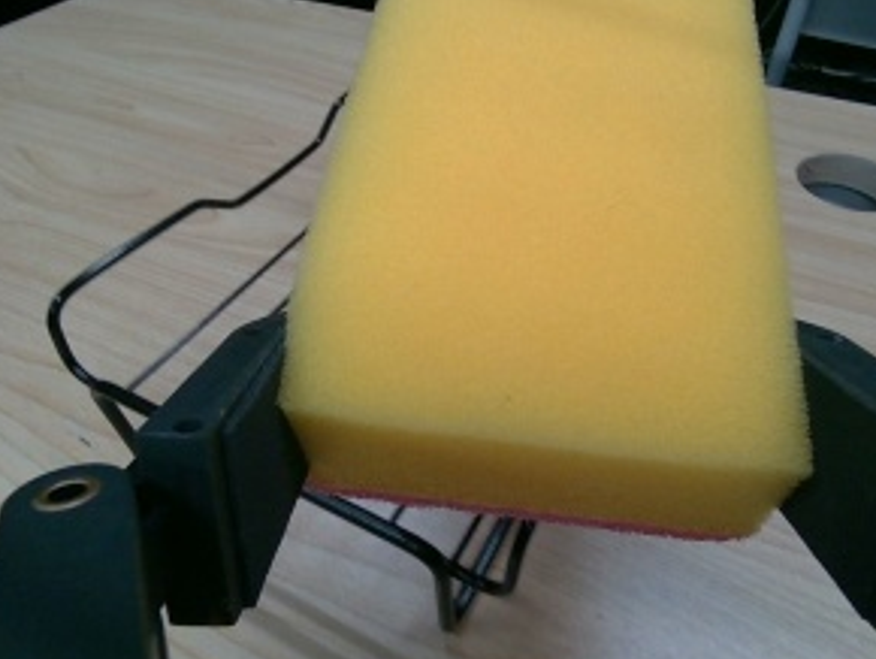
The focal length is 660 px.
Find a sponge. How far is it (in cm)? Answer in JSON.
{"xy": [542, 370], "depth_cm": 8.0}
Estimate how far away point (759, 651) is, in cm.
16.5
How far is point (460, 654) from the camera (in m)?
0.166
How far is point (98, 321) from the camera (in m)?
0.252
